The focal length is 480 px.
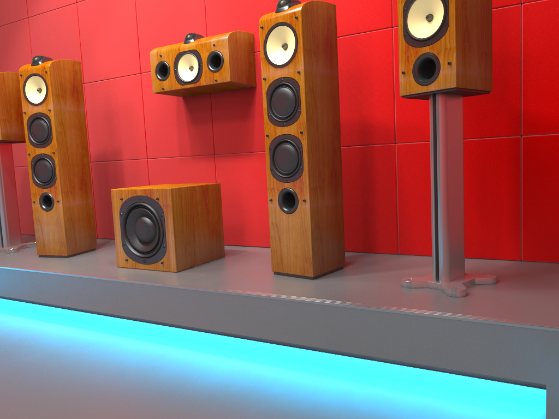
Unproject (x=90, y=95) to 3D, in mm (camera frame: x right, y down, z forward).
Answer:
(-1195, -721, 3068)

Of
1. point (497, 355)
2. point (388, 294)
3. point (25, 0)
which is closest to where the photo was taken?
point (497, 355)

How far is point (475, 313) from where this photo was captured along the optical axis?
4.42ft

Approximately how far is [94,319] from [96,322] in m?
0.04

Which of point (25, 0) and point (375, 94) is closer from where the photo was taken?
point (375, 94)

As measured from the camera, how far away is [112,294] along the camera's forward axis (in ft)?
6.56

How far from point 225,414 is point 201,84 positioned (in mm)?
1559

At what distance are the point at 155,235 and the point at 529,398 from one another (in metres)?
1.51

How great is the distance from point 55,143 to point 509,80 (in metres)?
2.13

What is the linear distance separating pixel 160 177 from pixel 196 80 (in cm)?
72

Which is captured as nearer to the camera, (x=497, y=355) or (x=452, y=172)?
(x=497, y=355)

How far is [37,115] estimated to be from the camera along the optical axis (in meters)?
2.49

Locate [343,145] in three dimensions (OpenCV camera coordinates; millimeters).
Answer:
(300, -298, 2268)

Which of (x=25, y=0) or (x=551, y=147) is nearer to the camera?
(x=551, y=147)

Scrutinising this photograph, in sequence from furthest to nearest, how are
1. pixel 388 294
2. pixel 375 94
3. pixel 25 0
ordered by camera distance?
1. pixel 25 0
2. pixel 375 94
3. pixel 388 294

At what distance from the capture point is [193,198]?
2.14 m

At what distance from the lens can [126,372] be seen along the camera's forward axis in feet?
5.48

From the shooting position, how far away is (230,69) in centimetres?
226

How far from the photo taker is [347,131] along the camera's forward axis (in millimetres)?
2250

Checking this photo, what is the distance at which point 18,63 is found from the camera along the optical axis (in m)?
3.39

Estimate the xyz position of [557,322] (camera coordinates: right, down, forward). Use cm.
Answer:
(71, 29, 125)

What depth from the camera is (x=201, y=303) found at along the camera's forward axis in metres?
1.77

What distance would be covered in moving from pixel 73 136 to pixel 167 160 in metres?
0.51
